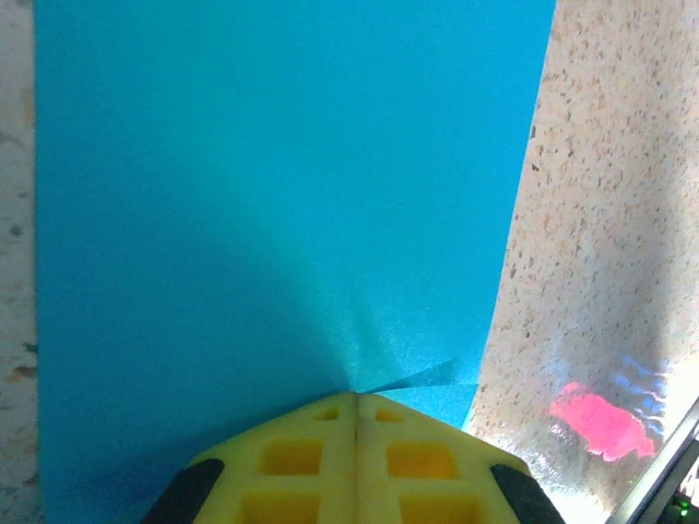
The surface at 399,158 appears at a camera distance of 3 inches.
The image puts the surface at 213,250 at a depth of 3 inches.
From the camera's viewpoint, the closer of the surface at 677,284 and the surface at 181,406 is the surface at 181,406.
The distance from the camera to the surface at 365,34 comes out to 3 inches.
